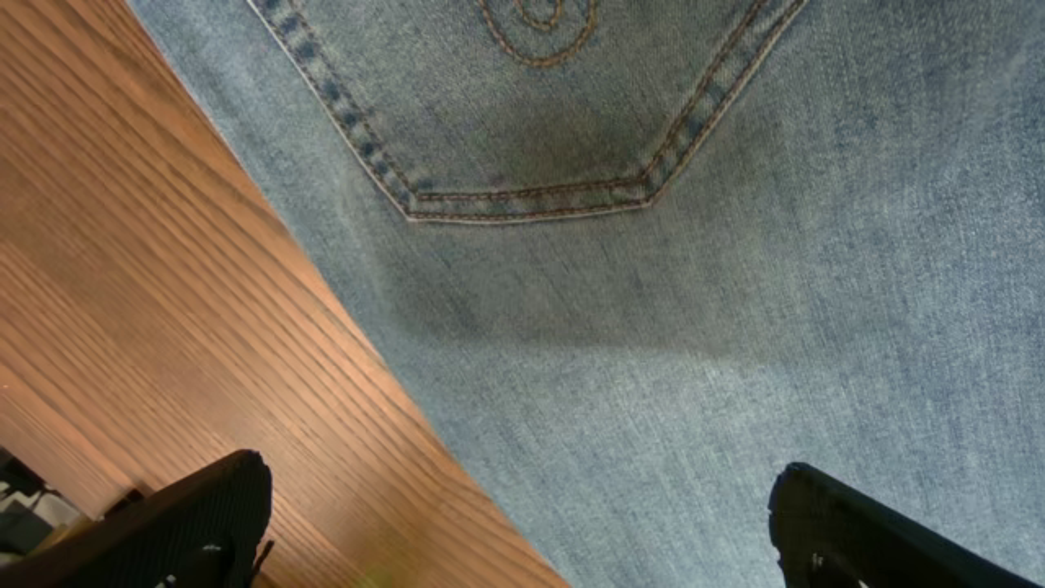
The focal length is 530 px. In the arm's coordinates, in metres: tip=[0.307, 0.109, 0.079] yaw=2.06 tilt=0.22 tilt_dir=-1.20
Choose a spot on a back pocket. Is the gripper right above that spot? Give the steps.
Back pocket: at (524, 108)
Going straight down, the gripper lands at: (578, 299)
Offset right in the image ≈ -0.017 m
Offset up in the image ≈ 0.057 m
Image right, in the arm's axes = (cos(yaw), sin(yaw)) = (cos(2.06), sin(2.06)) = (-0.470, 0.883)
Image up, in the arm's axes = (-sin(yaw), cos(yaw)) = (-0.883, -0.470)
Move = offset right · image right + offset up · image up = -0.017 · (-0.470, 0.883) + 0.057 · (-0.883, -0.470) = (-0.042, -0.042) m
Goal = tip + move = (0.307, 0.109) + (-0.042, -0.042) = (0.265, 0.067) m
Distance to move = √((-0.042)² + (-0.042)²) = 0.059 m
Lined up (within 0.02 m)? 0.059 ≥ 0.02, so no
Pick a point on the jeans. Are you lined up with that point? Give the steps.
Jeans: at (662, 214)
Going straight down, the gripper lands at: (578, 299)
Offset right in the image ≈ 0.021 m
Offset up in the image ≈ 0.029 m
Image right, in the arm's axes = (cos(yaw), sin(yaw)) = (cos(2.06), sin(2.06)) = (-0.470, 0.883)
Image up, in the arm's axes = (-sin(yaw), cos(yaw)) = (-0.883, -0.470)
Move = offset right · image right + offset up · image up = 0.021 · (-0.470, 0.883) + 0.029 · (-0.883, -0.470) = (-0.035, 0.005) m
Goal = tip + move = (0.307, 0.109) + (-0.035, 0.005) = (0.272, 0.114) m
Distance to move = √((-0.035)² + 0.005²) = 0.035 m
Lined up (within 0.02 m)? 0.035 ≥ 0.02, so no
